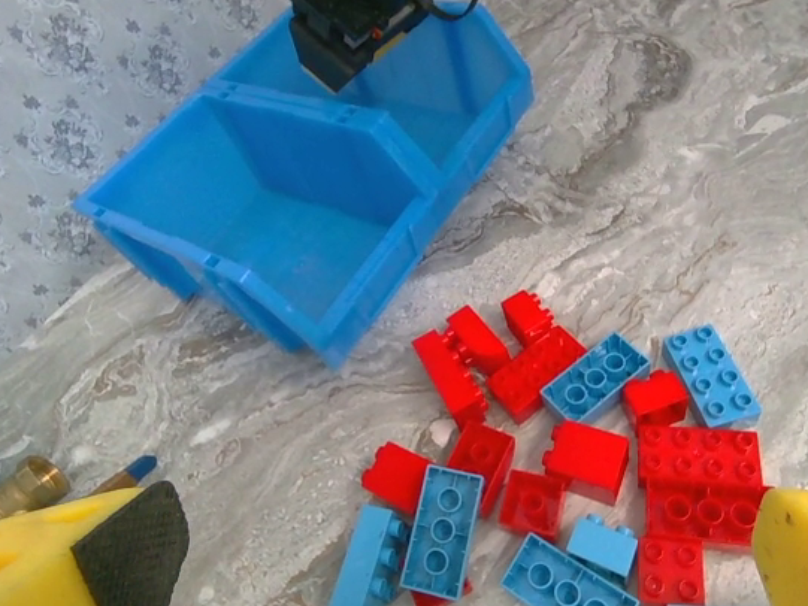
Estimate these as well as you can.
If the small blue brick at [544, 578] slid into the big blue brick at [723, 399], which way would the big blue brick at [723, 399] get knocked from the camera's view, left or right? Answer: right
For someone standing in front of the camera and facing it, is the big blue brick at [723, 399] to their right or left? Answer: left
